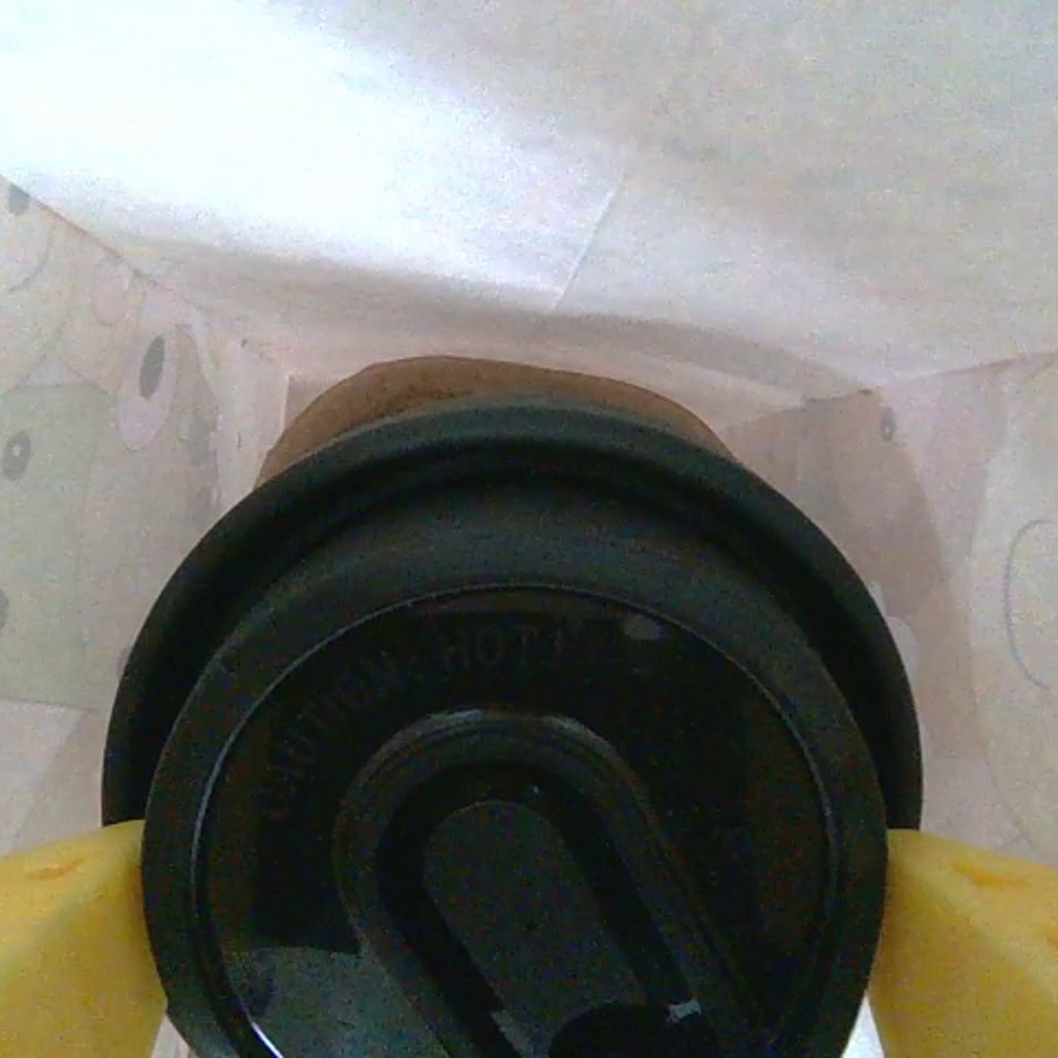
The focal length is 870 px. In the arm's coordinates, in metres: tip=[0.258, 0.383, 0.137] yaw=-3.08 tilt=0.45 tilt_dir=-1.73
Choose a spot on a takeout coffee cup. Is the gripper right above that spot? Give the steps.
Takeout coffee cup: pixel (514, 730)
Going straight down, the gripper lands at: (517, 866)
Error right in the image ≈ -0.003 m
Error up in the image ≈ 0.020 m
Image right, in the arm's axes = (cos(yaw), sin(yaw)) = (cos(-3.08), sin(-3.08)) = (-0.998, -0.062)
Image up, in the arm's axes = (-sin(yaw), cos(yaw)) = (0.062, -0.998)
Move = error right × image right + error up × image up = -0.003 × (-0.998, -0.062) + 0.020 × (0.062, -0.998) = (0.004, -0.020) m
Goal = tip + move = (0.258, 0.383) + (0.004, -0.020) = (0.262, 0.363) m
Distance to move = √(0.004² + (-0.020)²) = 0.02040 m
Lined up (within 0.02 m)? 0.02040 ≥ 0.02, so no
